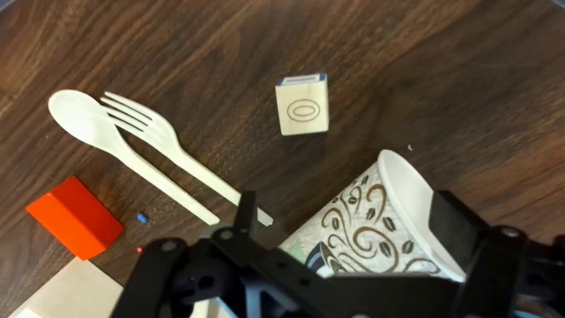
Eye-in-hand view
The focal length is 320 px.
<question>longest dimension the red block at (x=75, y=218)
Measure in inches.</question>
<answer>I'd guess 2.4 in.</answer>
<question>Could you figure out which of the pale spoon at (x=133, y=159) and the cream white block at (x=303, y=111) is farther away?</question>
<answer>the pale spoon</answer>
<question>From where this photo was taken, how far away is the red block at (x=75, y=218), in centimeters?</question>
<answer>It's roughly 25.0 cm from the lens.</answer>
